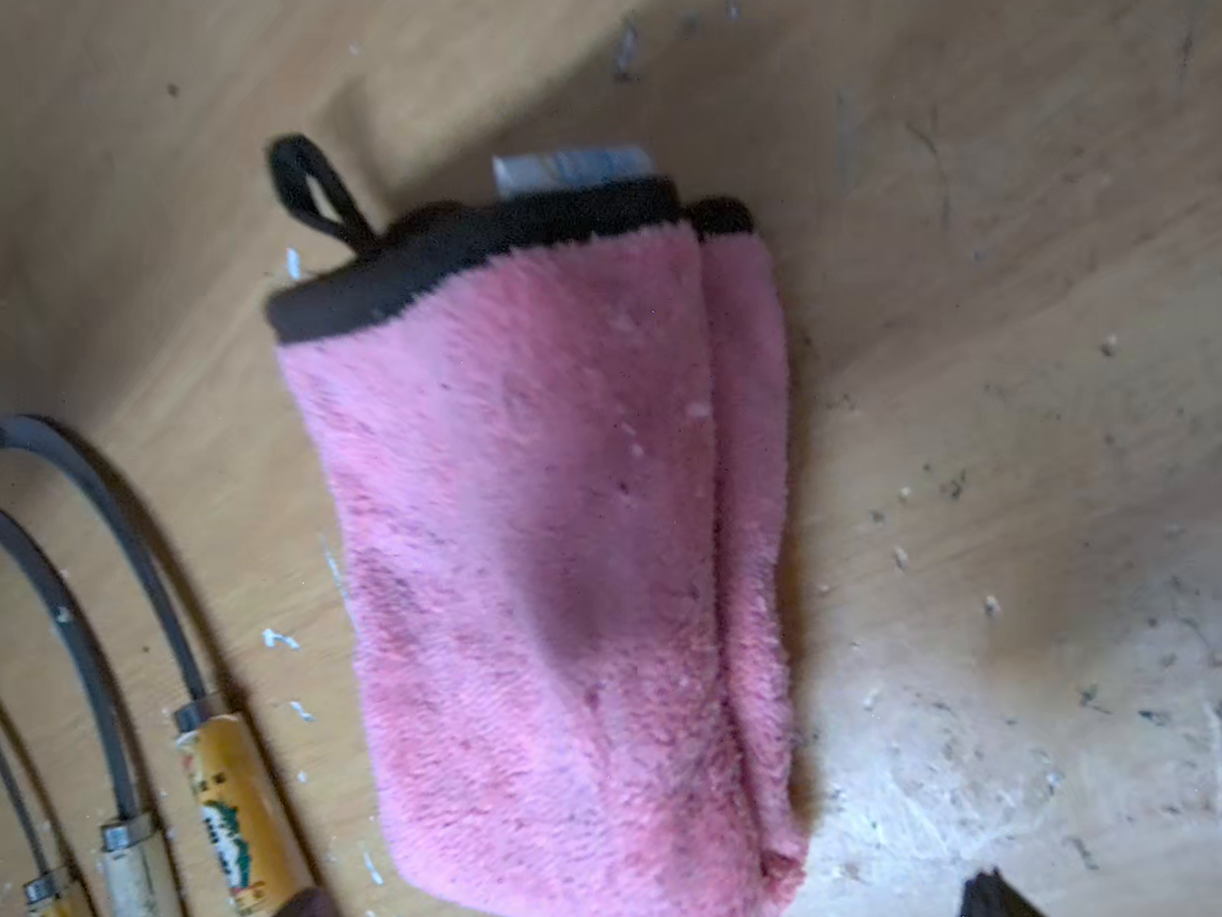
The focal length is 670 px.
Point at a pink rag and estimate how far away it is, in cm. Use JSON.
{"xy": [544, 400], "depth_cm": 10.9}
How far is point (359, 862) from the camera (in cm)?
22.7
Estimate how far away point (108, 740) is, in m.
0.276
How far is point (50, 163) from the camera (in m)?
0.235
